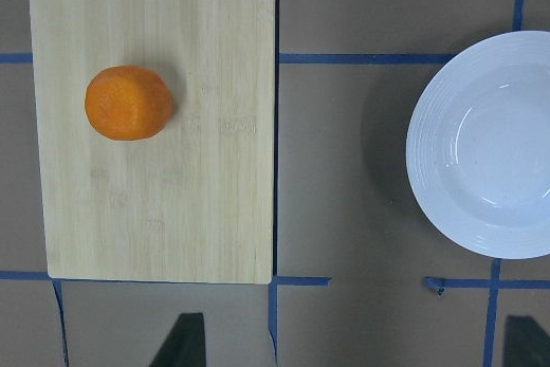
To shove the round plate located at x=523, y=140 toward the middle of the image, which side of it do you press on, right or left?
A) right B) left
A)
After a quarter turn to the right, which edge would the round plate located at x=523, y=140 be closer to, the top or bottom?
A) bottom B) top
A)
